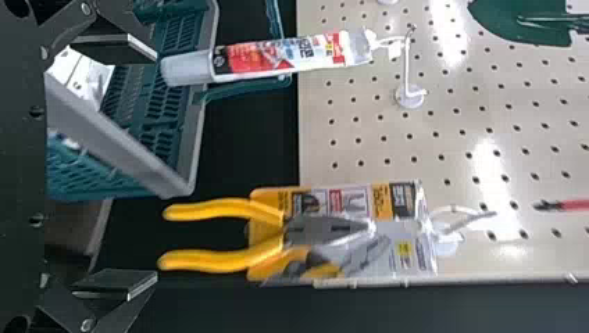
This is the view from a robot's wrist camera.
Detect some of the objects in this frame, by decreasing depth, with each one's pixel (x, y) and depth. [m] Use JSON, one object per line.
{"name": "teal plastic basket", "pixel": [136, 99], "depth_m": 0.385}
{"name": "white pegboard hook", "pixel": [410, 96], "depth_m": 0.359}
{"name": "white pegboard", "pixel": [502, 126], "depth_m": 0.334}
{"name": "white glue tube", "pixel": [229, 63], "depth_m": 0.294}
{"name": "white pegboard hook", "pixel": [446, 237], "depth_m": 0.274}
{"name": "yellow handled pliers", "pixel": [309, 231], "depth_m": 0.221}

